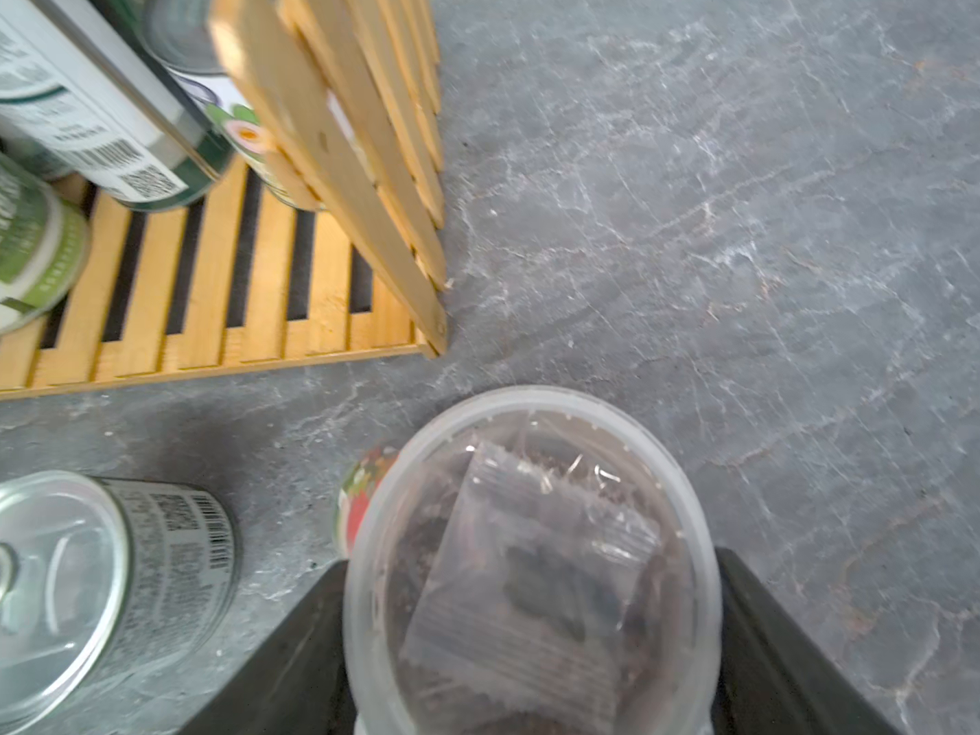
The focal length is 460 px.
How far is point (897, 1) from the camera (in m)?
0.313
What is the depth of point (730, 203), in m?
0.264
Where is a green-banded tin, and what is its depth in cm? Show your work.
Location: (71, 583)
Edges: (7, 482), (98, 692)
Apparent span = sqrt((98 - 7)**2 + (692 - 482)**2) = 229 px
Physical span ~ 7.6 cm
Depth = focal length * physical span / apparent span = 460 * 7.6 / 229 = 15.3 cm
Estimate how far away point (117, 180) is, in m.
0.229
